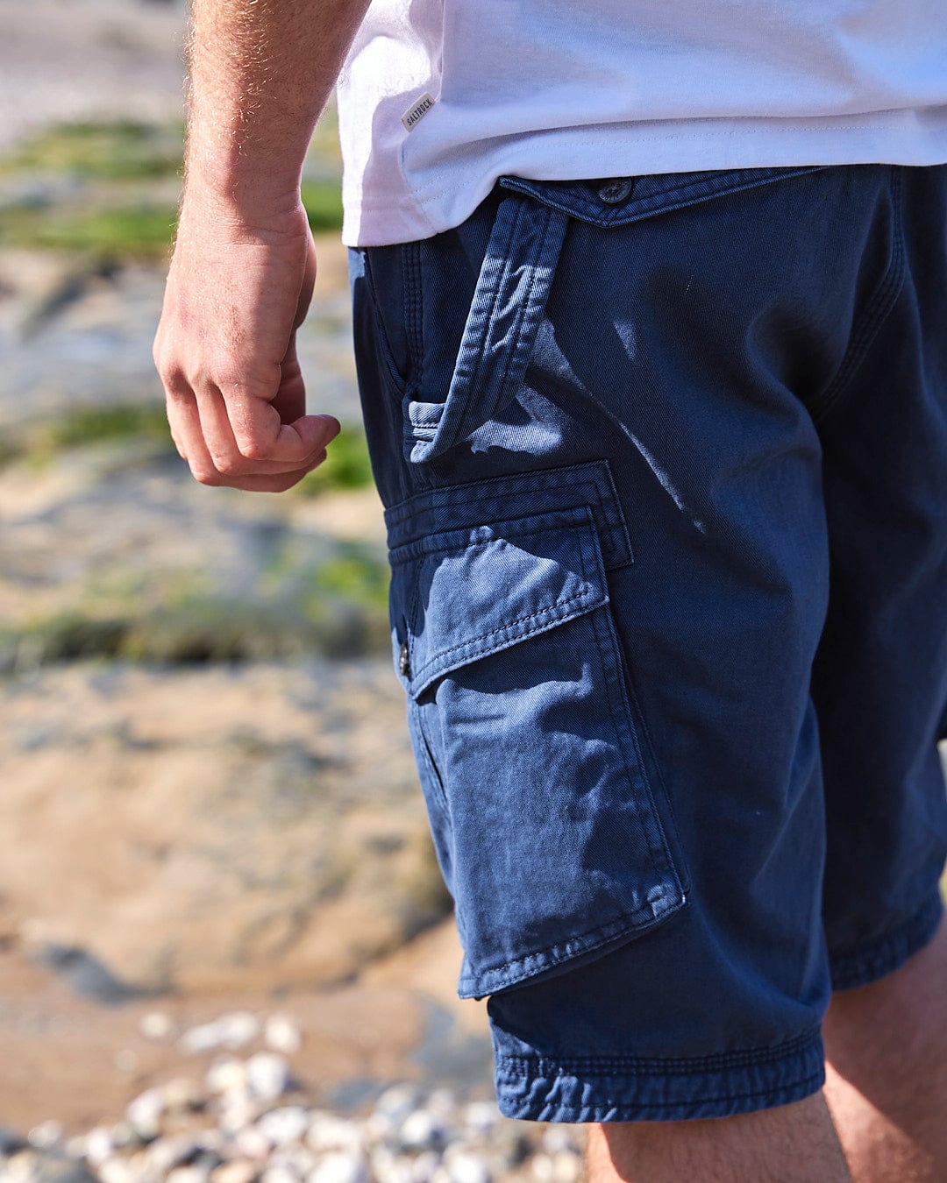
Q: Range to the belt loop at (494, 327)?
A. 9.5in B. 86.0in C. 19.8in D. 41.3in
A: D
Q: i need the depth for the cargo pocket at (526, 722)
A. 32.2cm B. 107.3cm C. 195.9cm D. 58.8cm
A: B
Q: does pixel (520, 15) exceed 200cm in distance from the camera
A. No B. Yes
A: A
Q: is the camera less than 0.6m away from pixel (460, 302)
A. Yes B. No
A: B
